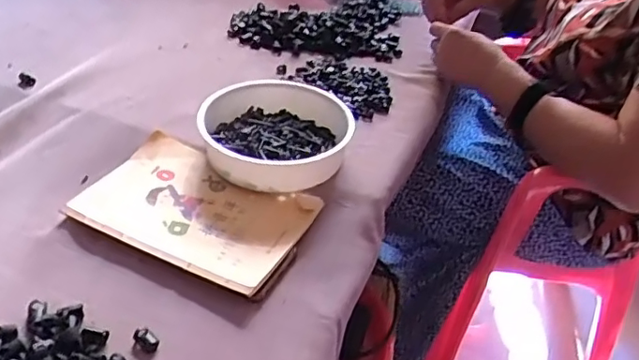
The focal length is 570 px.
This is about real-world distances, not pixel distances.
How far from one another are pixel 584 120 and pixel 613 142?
0.146 ft

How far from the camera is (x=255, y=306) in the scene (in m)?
0.484

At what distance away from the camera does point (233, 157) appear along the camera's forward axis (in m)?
0.556

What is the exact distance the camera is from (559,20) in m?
0.838

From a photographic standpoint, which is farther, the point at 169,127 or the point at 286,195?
the point at 169,127

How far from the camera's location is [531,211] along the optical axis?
2.586 ft

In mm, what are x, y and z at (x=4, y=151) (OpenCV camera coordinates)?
(-334, -30, 602)

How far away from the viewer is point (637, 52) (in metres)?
0.675

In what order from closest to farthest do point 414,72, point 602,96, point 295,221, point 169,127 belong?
point 295,221, point 169,127, point 602,96, point 414,72

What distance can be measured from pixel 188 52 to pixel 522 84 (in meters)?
0.473

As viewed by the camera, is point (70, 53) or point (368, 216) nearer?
point (368, 216)

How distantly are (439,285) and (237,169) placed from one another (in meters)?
0.468

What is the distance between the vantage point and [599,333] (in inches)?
38.08

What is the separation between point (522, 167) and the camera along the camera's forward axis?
0.846 meters

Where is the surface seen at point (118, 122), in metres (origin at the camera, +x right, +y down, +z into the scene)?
(-0.236, -0.068, 0.667)

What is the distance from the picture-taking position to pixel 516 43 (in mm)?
1070

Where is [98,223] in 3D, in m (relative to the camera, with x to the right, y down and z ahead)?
(-0.205, 0.041, 0.530)

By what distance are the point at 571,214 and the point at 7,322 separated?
27.87 inches

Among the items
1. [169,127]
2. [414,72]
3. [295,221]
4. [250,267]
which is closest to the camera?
[250,267]

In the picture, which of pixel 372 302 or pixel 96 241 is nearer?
pixel 96 241

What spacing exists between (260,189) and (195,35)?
1.453ft

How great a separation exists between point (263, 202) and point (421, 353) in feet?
1.736

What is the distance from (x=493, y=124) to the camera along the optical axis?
942 millimetres
